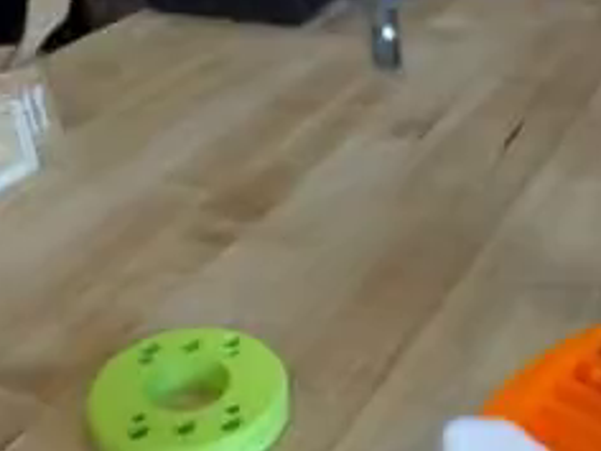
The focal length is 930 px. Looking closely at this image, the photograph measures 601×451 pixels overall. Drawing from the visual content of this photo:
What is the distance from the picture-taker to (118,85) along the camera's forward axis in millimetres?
773

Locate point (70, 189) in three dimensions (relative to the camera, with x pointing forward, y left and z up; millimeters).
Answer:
(625, 148, 22)

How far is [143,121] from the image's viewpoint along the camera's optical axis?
28.11 inches

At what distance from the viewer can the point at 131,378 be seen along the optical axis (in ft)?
1.393

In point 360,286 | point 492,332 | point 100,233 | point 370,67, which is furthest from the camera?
point 370,67

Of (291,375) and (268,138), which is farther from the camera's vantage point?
(268,138)

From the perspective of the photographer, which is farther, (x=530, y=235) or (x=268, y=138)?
(x=268, y=138)

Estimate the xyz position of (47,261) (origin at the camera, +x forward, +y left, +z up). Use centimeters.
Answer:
(55.3, 14.5, -2.2)

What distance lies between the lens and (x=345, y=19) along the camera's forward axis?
0.886 metres

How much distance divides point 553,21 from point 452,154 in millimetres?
290

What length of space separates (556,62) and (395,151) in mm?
216

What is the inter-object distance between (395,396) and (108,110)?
391mm

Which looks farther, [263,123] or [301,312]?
[263,123]

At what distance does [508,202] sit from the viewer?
582 mm

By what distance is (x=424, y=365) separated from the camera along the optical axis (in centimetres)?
44.7

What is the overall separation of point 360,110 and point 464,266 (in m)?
0.224

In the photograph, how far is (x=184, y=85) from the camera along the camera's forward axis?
30.24 inches

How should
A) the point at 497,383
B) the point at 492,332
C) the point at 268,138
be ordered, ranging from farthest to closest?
the point at 268,138 → the point at 492,332 → the point at 497,383

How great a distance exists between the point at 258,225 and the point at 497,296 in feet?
0.520

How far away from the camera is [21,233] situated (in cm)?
58.0

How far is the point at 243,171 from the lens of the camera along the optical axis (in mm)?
634

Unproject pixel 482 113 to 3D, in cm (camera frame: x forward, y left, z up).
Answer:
(69.7, -13.7, 8.4)

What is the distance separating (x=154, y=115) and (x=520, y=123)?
0.273m
